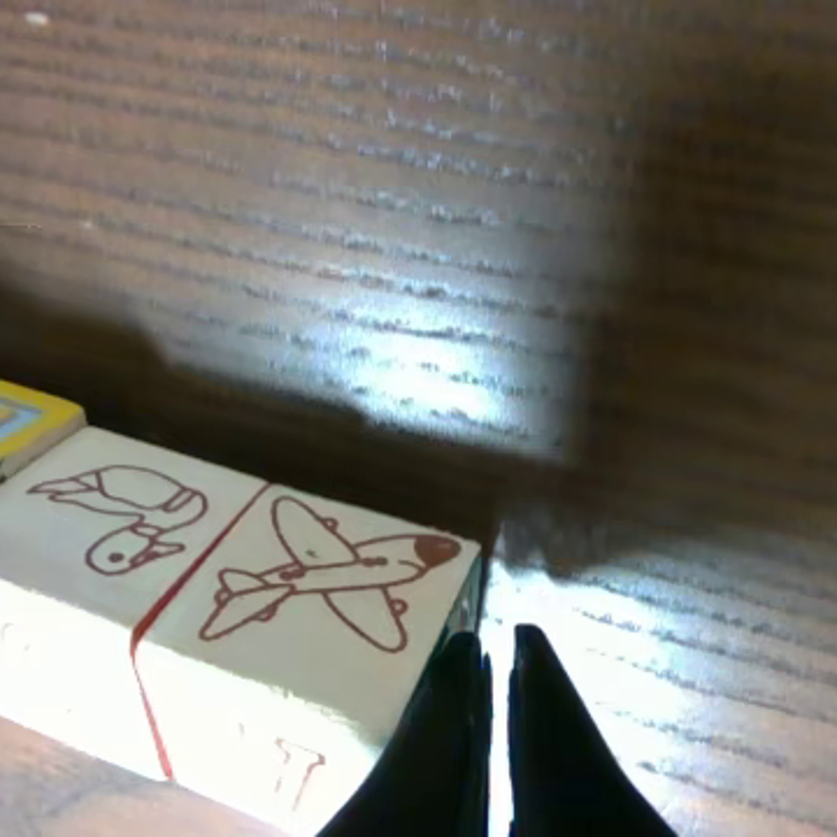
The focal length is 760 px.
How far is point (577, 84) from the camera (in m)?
0.087
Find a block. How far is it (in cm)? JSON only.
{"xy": [294, 638], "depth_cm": 8.3}
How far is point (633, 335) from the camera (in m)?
0.094
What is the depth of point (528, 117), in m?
0.089
